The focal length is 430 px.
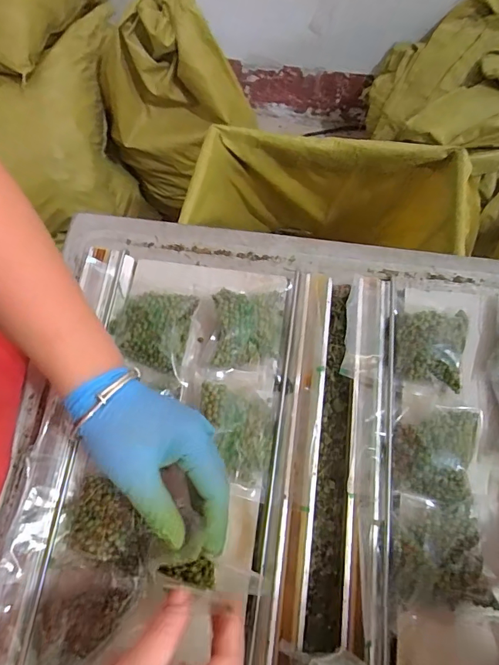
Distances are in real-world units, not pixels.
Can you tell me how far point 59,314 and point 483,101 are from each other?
3.916 ft

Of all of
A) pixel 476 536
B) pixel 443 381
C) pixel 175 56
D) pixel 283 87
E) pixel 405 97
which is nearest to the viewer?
pixel 476 536

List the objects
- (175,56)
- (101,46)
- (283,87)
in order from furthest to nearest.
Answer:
(283,87) > (101,46) > (175,56)

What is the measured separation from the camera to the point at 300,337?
43.7 centimetres

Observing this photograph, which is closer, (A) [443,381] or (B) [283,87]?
(A) [443,381]

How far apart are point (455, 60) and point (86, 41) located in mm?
972

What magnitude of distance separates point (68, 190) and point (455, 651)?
3.473 feet

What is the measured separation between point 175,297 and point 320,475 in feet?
0.74

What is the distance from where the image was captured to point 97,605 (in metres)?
0.35

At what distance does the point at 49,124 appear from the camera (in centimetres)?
92.5

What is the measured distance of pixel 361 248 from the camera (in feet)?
1.64

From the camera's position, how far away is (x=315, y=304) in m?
0.44

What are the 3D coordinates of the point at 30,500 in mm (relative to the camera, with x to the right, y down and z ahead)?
(-189, 145, 374)

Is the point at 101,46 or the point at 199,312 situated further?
the point at 101,46

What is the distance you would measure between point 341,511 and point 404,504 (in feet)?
0.20

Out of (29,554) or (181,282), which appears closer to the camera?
(29,554)

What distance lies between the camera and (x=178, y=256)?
49.5 cm

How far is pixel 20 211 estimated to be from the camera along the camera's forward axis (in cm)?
29.4

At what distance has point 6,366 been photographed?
410 millimetres

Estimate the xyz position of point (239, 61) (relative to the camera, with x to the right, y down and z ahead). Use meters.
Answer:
(-0.034, -0.905, 1.444)

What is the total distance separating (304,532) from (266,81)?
1543 millimetres

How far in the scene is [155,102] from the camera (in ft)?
3.30

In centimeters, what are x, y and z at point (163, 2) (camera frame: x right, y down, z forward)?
(-17.6, -67.5, 88.5)
